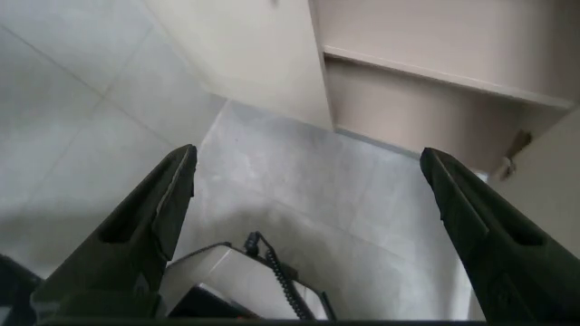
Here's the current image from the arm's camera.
Q1. Calculate the distance from the spot at (206,302) to the spot at (34,68). (Unit: cm)
A1. Looks like 57.2 centimeters.

Q2. Tell me the distance from the viewpoint to the spot at (408,190). (Unit: cm)
A2. 78.3 centimeters from the camera.

Q3. Which object lies further away from the lens, the spot at (189,294) or the spot at (217,151)?
A3. It would be the spot at (217,151).

Q4. Can you see whether the spot at (238,118) or the spot at (206,302) is farther from the camera?
A4. The spot at (238,118).

Q5. How much distance lies between the spot at (189,294) and the spot at (238,118), point to point (cm)?
A5. roughly 54.8 centimeters

